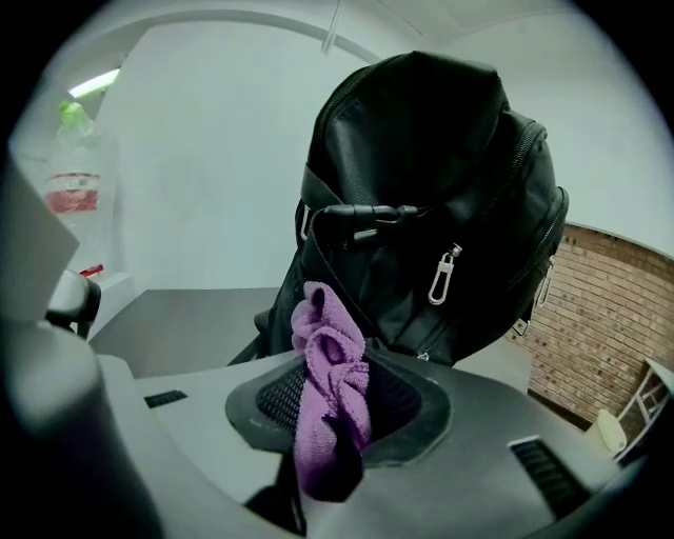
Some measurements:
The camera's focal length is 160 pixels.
Let me know the depth of the point at (401, 375). [cm] A rough figure will do. Number only.
Answer:
6
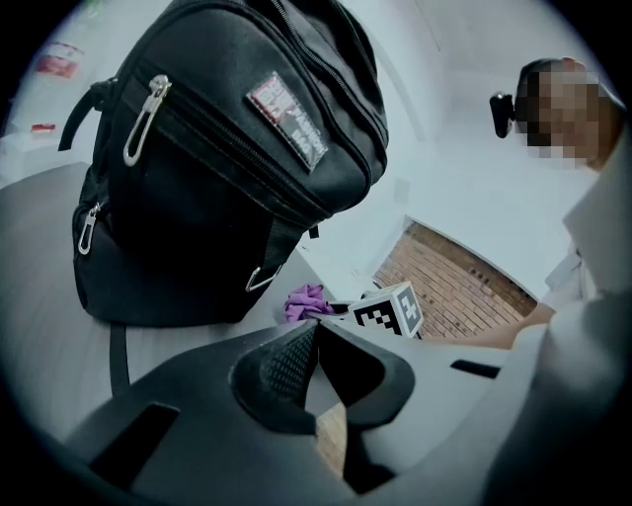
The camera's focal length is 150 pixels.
Let me know the depth of the cloth @ (307, 299). [cm] A rough figure will do. Number only.
Answer:
27
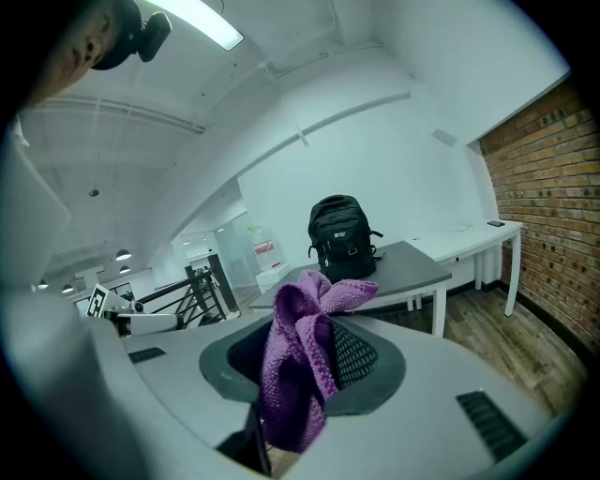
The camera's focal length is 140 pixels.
Let me know the depth of the distant backpack @ (344, 237). [cm] A rough figure will do. Number only.
Answer:
71
